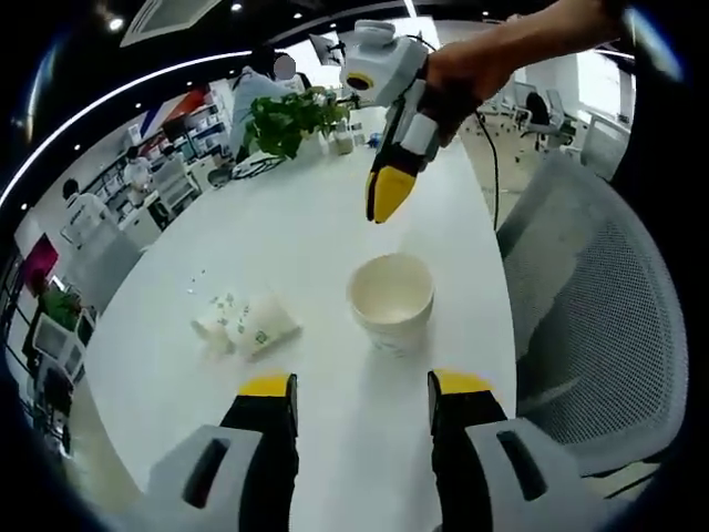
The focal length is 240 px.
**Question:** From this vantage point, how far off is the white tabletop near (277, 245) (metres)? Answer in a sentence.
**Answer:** From the lens, the white tabletop near (277, 245) is about 0.466 metres away.

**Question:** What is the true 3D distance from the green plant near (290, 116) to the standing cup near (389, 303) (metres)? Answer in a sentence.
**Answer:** The 3D distance between the green plant near (290, 116) and the standing cup near (389, 303) comes to 0.705 metres.

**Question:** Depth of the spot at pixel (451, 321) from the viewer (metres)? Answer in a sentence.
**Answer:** Measured from the camera, the spot at pixel (451, 321) is 0.273 metres away.

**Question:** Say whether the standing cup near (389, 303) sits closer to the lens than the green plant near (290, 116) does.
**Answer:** Yes.

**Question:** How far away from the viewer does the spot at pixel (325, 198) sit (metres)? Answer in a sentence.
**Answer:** The image puts the spot at pixel (325, 198) at a depth of 0.564 metres.

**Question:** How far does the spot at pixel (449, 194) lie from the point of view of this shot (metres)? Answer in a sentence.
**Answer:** The camera's distance to the spot at pixel (449, 194) comes out to 0.475 metres.

